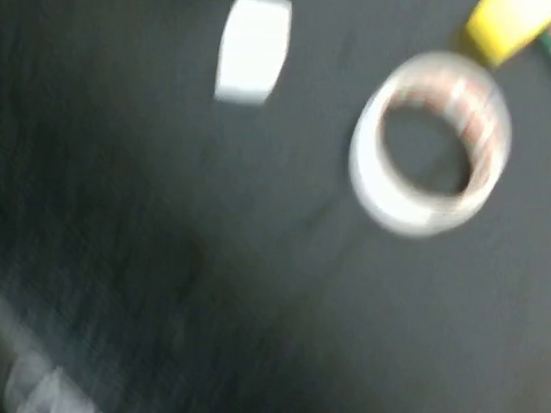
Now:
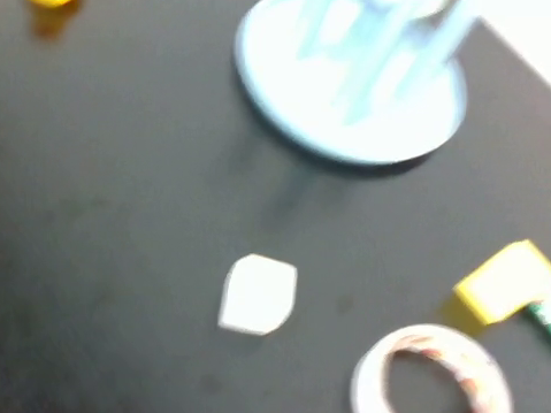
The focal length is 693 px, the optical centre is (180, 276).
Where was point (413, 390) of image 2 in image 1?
[412, 140]
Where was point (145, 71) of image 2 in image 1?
out of view
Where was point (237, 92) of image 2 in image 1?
out of view
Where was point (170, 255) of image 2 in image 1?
[162, 17]
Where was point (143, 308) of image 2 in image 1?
[137, 80]
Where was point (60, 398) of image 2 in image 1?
[65, 179]
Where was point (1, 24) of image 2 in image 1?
out of view
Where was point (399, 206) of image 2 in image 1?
out of view
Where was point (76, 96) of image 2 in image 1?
out of view
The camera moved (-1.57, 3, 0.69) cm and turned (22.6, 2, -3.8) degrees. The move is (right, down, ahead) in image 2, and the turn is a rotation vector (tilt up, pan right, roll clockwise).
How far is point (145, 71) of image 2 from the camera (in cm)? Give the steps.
Same point in image 1: out of view, so can't triangulate
Estimated depth ≈ 51.9 cm
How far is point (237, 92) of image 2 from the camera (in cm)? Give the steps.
Same point in image 1: out of view, so can't triangulate
Estimated depth ≈ 53.1 cm
